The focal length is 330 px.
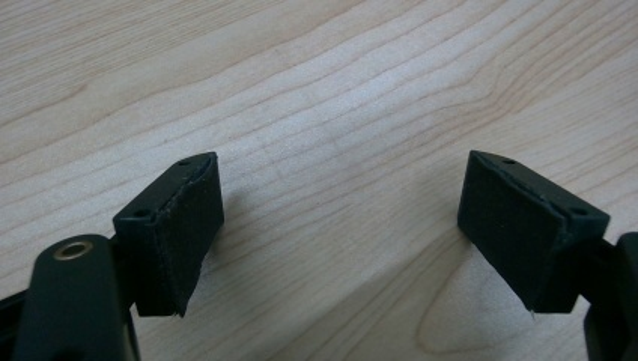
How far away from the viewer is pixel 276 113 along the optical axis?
4.57 inches

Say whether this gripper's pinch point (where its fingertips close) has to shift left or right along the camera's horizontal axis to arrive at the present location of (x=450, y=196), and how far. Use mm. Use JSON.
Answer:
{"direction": "right", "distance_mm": 38}

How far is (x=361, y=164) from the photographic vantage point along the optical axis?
0.110 m

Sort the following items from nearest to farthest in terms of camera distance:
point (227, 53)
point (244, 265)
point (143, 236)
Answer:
point (143, 236), point (244, 265), point (227, 53)

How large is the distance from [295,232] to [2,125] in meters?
0.110

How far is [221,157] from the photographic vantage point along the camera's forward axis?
110 millimetres

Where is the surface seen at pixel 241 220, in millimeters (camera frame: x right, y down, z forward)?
(-25, 13, 103)

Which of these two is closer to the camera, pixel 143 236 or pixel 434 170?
pixel 143 236

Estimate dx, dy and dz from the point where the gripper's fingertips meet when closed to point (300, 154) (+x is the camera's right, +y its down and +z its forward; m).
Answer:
(-0.011, -0.004, 0.003)

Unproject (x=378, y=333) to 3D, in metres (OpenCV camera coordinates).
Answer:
(0.017, 0.044, 0.093)

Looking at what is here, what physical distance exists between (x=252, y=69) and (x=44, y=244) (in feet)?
0.291

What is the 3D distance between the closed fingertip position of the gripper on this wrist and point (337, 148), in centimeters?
0.8

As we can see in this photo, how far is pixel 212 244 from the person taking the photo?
101mm

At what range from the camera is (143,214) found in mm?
64

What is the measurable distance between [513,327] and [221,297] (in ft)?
0.280

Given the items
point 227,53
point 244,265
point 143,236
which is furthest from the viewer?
point 227,53

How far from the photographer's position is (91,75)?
121 millimetres

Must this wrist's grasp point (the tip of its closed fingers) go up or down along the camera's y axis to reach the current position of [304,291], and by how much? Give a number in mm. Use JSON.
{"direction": "down", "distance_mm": 37}

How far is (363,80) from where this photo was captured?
0.397ft

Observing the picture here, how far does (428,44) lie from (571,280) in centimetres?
9.6

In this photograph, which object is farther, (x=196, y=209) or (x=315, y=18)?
(x=315, y=18)

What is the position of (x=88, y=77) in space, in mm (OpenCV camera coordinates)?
(-86, -39, 121)

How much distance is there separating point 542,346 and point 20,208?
0.539 ft

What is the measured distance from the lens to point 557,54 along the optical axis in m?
0.126

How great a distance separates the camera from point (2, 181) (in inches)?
4.21

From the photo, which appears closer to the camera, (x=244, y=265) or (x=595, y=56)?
(x=244, y=265)

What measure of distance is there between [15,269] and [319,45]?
0.124 meters
